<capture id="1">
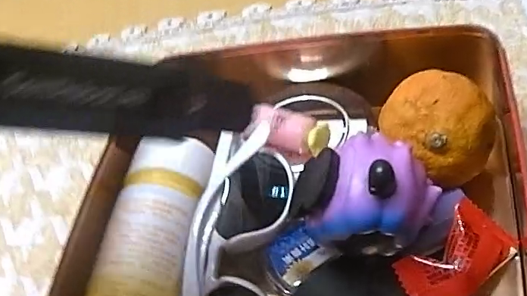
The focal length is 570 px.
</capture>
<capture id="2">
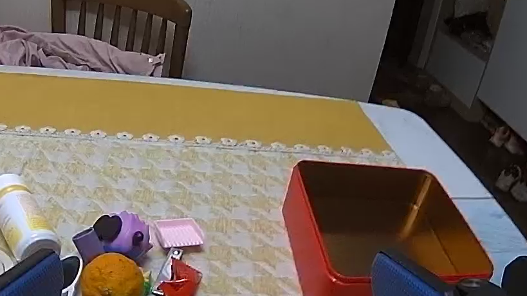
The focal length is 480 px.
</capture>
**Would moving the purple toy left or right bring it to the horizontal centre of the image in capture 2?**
right

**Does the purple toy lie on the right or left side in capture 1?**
right

